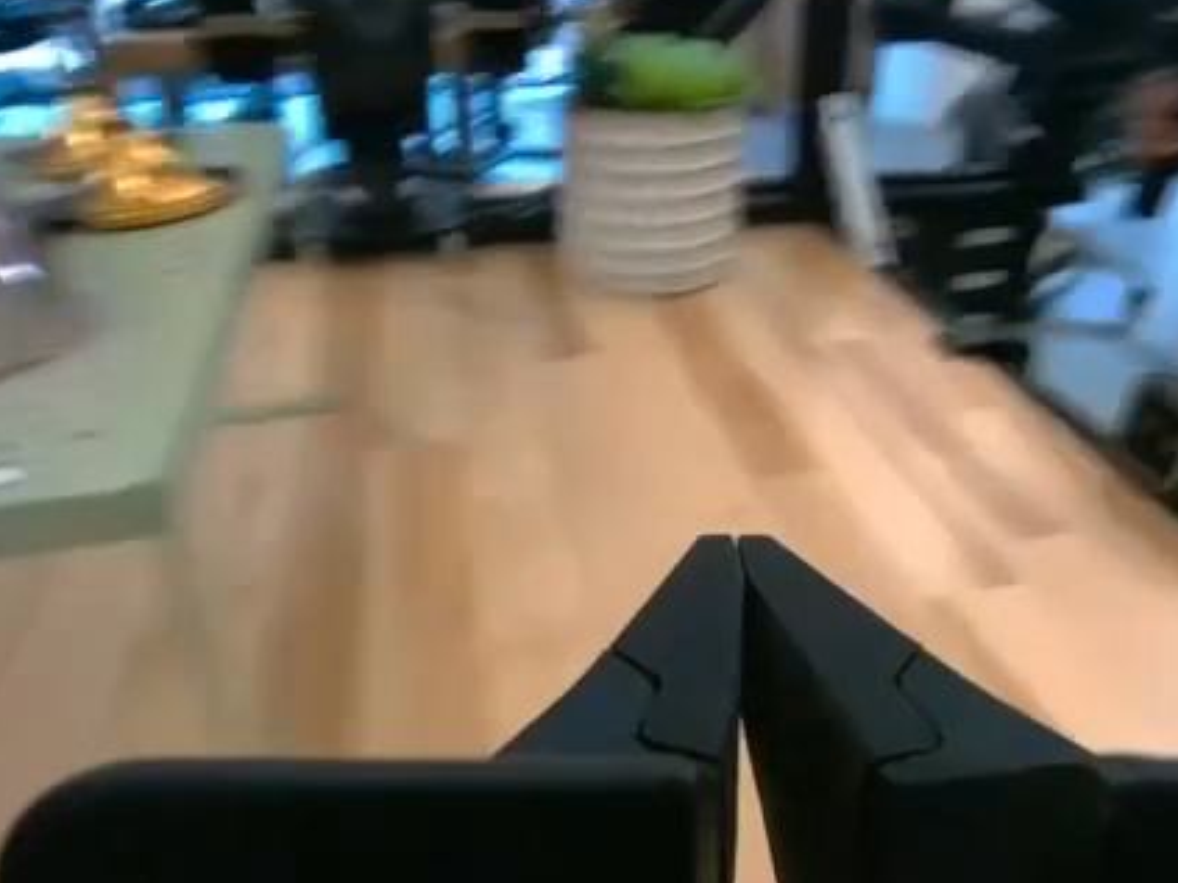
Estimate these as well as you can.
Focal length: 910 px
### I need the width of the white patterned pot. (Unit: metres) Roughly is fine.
0.13 metres

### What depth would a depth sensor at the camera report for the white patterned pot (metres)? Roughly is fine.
0.60 metres

